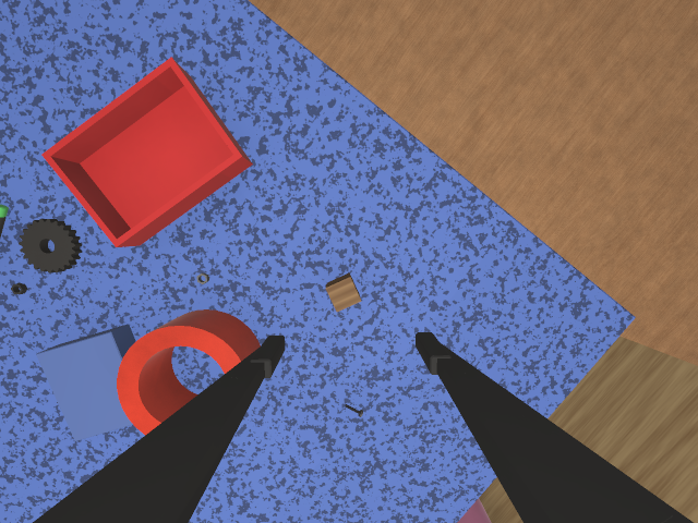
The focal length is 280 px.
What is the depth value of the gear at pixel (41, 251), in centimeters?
about 26.5 centimeters

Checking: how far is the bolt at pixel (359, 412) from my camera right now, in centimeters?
about 29.6 centimeters

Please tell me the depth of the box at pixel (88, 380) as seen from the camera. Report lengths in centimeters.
about 26.4 centimeters

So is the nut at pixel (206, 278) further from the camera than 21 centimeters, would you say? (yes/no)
yes

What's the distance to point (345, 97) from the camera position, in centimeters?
about 26.4 centimeters

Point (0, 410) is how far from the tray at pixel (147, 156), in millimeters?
about 306 millimeters

